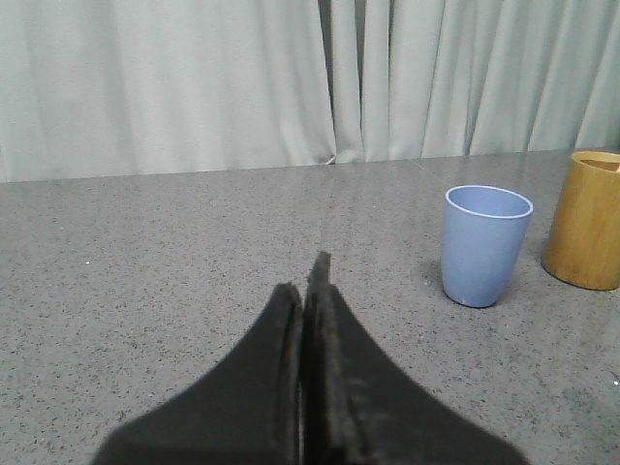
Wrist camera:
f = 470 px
Please tell me the depth of point <49, 334> as seen from the camera. Report lengths in cm.
41.5 cm, roughly.
Estimate how far from the lens point <354, 138> is. Report lengths in cm.
Depth: 86.3 cm.
What's the range from the camera to the blue cup in cm?
About 43.2 cm.
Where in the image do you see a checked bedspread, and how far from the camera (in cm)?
There isn't a checked bedspread in this view.
